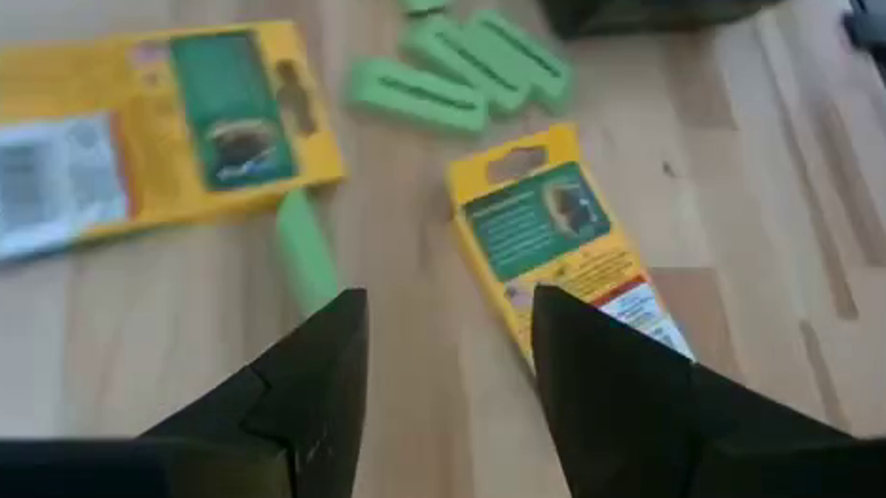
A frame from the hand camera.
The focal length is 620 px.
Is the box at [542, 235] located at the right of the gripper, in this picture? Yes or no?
Yes
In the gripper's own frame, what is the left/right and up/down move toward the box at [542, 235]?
Right 4.6 cm; down 4.1 cm
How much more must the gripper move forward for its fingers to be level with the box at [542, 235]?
Around 13.2 cm
